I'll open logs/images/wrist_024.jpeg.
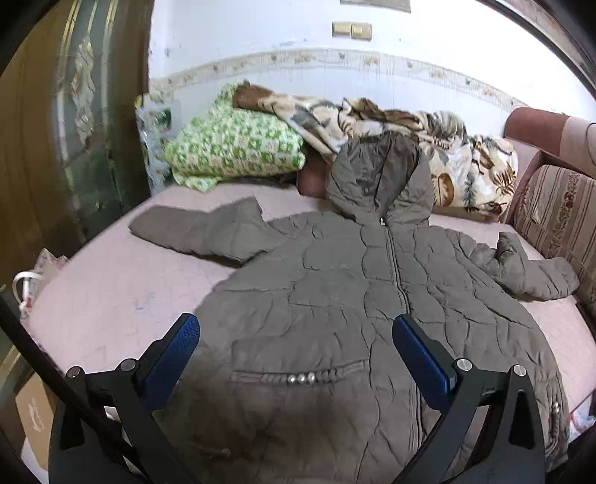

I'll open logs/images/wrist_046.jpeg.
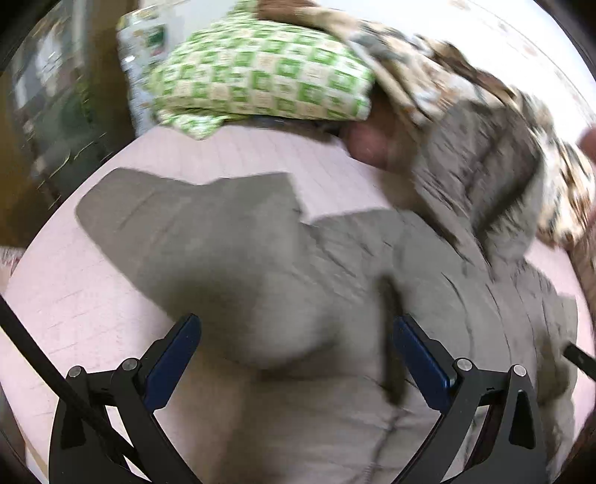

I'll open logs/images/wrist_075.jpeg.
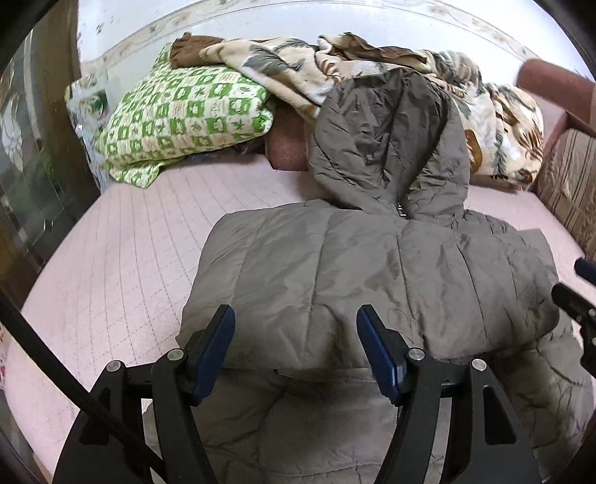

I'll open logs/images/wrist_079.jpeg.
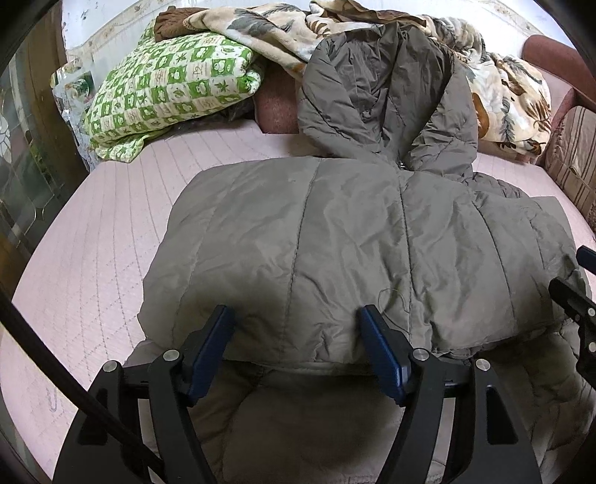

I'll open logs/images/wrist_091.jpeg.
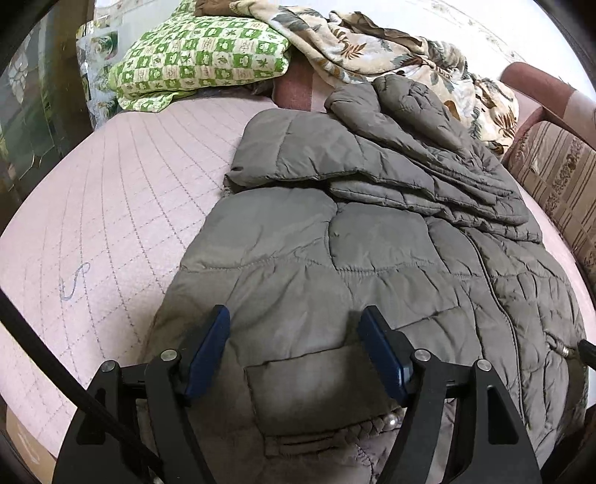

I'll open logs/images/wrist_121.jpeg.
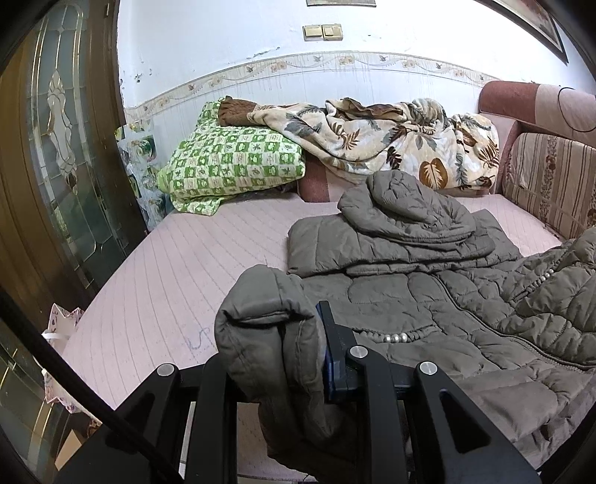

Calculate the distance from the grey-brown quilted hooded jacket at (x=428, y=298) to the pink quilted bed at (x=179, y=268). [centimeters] 50.1 centimeters
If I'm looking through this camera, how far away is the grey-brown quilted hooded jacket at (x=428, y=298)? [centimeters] 28.3 centimeters
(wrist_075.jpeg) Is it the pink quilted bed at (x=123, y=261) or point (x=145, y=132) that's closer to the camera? the pink quilted bed at (x=123, y=261)
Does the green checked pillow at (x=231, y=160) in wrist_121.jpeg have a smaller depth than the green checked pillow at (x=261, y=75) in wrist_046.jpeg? nope
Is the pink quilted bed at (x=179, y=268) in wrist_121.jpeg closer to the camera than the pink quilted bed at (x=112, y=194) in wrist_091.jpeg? nope
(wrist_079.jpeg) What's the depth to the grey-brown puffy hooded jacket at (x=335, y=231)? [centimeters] 13.3 centimeters
